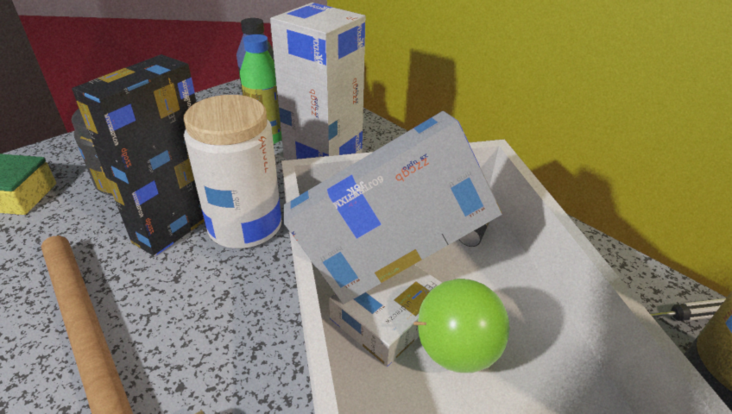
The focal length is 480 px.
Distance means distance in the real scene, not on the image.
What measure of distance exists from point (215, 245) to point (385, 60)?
50.3 centimetres

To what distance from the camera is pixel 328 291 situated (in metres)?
0.472

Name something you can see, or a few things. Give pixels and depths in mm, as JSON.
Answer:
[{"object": "jar", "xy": [234, 169], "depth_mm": 449}, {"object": "box", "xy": [393, 208], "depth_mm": 393}, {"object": "bottle", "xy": [261, 79], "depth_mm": 622}]

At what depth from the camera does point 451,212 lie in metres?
0.403

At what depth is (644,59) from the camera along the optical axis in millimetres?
558

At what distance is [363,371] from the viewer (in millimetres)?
406

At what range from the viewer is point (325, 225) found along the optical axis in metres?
0.389

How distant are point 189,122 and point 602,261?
38.6 centimetres

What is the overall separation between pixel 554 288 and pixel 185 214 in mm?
391

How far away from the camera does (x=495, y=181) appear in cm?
57.4

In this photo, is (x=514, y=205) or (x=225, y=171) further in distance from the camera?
(x=514, y=205)

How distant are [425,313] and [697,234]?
1.398ft

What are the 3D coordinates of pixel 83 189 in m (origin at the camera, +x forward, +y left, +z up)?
(0.593, 0.348, 0.022)

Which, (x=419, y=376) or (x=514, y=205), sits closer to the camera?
(x=419, y=376)

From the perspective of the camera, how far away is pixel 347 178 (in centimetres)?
39.0

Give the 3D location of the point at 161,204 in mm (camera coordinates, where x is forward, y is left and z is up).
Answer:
(488, 207, 2)

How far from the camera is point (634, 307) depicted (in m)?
0.375

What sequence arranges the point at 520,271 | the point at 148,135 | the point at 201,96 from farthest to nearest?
the point at 201,96, the point at 520,271, the point at 148,135
